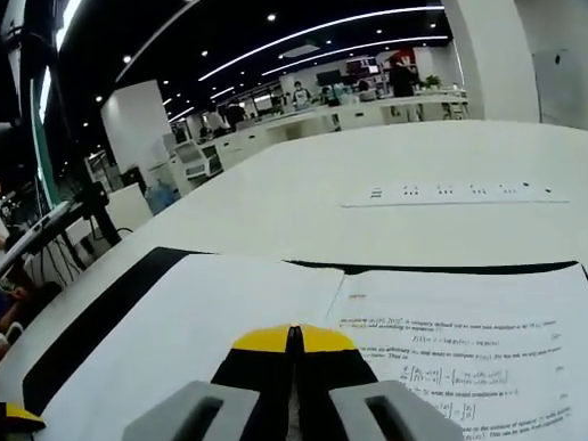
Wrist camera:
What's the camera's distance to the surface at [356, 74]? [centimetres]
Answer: approx. 400.8cm
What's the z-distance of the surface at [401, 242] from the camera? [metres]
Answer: approx. 0.183m
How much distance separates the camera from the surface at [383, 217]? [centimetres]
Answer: approx. 22.6cm
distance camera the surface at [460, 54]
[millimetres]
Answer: approx. 1646mm
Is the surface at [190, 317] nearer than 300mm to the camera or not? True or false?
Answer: true
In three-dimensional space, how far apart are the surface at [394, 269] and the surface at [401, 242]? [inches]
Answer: approx. 1.4in
